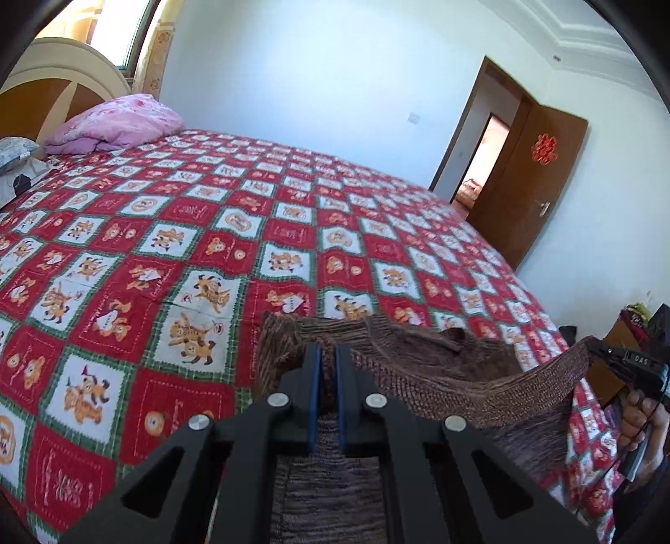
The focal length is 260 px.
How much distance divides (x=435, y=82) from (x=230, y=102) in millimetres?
1671

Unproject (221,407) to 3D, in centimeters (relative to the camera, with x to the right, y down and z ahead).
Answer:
(-9.2, 10.6, 18.9)

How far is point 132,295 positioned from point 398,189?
3.621ft

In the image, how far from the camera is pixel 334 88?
5.013 feet

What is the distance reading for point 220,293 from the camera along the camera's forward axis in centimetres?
28.9

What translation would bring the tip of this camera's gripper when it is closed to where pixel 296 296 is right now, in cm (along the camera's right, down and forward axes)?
(-4.1, -1.9, 19.8)

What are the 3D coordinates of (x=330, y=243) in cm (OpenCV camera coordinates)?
(0.5, -7.6, 46.4)

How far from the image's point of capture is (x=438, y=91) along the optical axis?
1580 millimetres

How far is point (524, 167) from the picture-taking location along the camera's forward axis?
1.547 meters

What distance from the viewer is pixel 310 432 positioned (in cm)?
6.7

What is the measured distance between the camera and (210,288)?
11.33 inches

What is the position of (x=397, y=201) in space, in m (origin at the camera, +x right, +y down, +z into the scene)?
(0.255, -0.306, 0.884)

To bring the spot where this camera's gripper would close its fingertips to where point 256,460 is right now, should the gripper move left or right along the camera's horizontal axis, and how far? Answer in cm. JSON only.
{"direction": "left", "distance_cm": 1.7}

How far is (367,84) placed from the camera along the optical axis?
59.69 inches

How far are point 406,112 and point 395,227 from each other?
170.8 cm

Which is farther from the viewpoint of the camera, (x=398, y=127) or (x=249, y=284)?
(x=398, y=127)

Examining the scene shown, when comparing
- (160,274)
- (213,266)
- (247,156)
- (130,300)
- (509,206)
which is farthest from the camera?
(509,206)

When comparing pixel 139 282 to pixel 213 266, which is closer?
pixel 139 282

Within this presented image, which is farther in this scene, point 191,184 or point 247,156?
point 247,156

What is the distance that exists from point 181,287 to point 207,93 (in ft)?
6.098

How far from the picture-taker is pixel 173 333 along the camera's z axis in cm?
22.3

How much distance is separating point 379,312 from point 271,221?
26.1 centimetres

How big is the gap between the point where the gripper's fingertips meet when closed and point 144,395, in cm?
17.1

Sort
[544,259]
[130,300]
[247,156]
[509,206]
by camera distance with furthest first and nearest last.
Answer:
[509,206] → [544,259] → [247,156] → [130,300]

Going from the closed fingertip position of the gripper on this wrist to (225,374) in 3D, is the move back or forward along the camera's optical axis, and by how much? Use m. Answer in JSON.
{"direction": "forward", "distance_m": 0.085}

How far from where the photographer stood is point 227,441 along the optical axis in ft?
0.198
